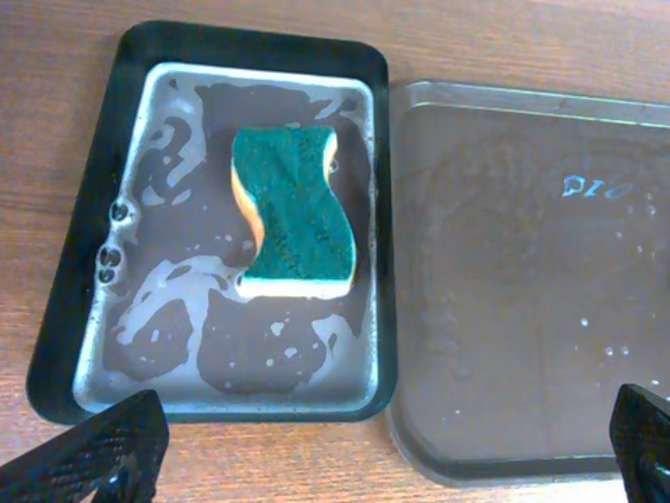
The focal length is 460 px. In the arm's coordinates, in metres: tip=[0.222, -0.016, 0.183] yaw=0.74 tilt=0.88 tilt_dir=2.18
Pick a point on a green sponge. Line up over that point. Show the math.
Green sponge: at (293, 210)
Going straight down, the gripper lands at: (338, 437)
Error right in the picture ≈ -0.037 m
Error up in the picture ≈ 0.135 m
Picture right, in the arm's axes = (cos(yaw), sin(yaw)) = (cos(0.74), sin(0.74)) = (0.738, 0.674)
Picture up, in the arm's axes = (-sin(yaw), cos(yaw)) = (-0.674, 0.738)
Move = error right × picture right + error up × picture up = -0.037 × (0.738, 0.674) + 0.135 × (-0.674, 0.738) = (-0.118, 0.075) m
Goal = tip + move = (0.222, -0.016) + (-0.118, 0.075) = (0.104, 0.059) m
Distance to move = √((-0.118)² + 0.075²) = 0.140 m
Already lined up (within 0.02 m)? 0.140 ≥ 0.02, so no
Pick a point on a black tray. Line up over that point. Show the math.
Black tray: at (77, 280)
Going straight down, the gripper lands at: (338, 437)
Error right in the picture ≈ -0.157 m
Error up in the picture ≈ 0.083 m
Picture right, in the arm's axes = (cos(yaw), sin(yaw)) = (cos(0.74), sin(0.74)) = (0.738, 0.674)
Picture up, in the arm's axes = (-sin(yaw), cos(yaw)) = (-0.674, 0.738)
Move = error right × picture right + error up × picture up = -0.157 × (0.738, 0.674) + 0.083 × (-0.674, 0.738) = (-0.172, -0.045) m
Goal = tip + move = (0.222, -0.016) + (-0.172, -0.045) = (0.050, -0.061) m
Distance to move = √((-0.172)² + (-0.045)²) = 0.178 m
Already lined up (within 0.02 m)? 0.178 ≥ 0.02, so no
